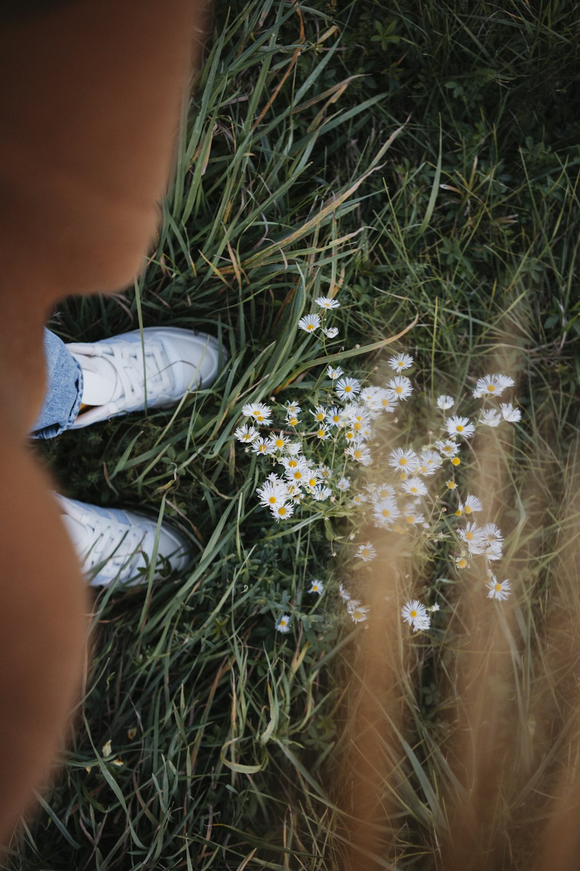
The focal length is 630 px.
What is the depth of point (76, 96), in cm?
47.0
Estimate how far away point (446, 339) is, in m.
0.858
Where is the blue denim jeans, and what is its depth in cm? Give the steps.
Position in the image: (58, 389)
Opposite edges: (53, 437), (61, 339)
Apparent span = sqrt((61 - 53)^2 + (437 - 339)^2) = 98 px
Physical span ≈ 11.0 cm
Distance from the camera = focal length * physical span / apparent span = 630 * 11.0 / 98 = 70.7 cm
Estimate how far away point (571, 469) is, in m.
0.855
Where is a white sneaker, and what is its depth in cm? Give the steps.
Position in the image: (129, 372)
Opposite edges: (83, 386), (224, 351)
Apparent span = sqrt((224 - 83)^2 + (386 - 351)^2) = 145 px
Physical span ≈ 19.1 cm
Distance from the camera = focal length * physical span / apparent span = 630 * 19.1 / 145 = 83.0 cm
